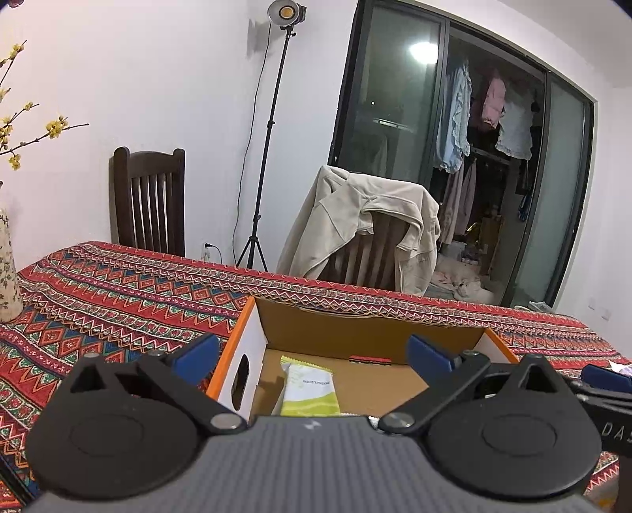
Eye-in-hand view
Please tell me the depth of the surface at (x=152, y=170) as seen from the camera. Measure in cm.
79.5 cm
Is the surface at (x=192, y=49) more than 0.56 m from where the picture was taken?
yes
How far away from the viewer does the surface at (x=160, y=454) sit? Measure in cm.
4.3 cm
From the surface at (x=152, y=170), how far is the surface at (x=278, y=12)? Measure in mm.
1245 mm
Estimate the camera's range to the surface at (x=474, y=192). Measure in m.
3.127 m
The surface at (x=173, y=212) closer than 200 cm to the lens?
yes
